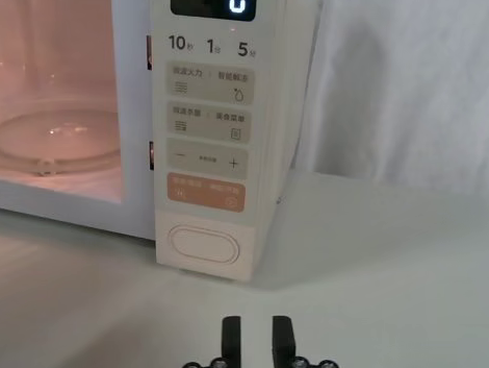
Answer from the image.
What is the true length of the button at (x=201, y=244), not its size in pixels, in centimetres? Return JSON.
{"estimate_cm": 5.6}
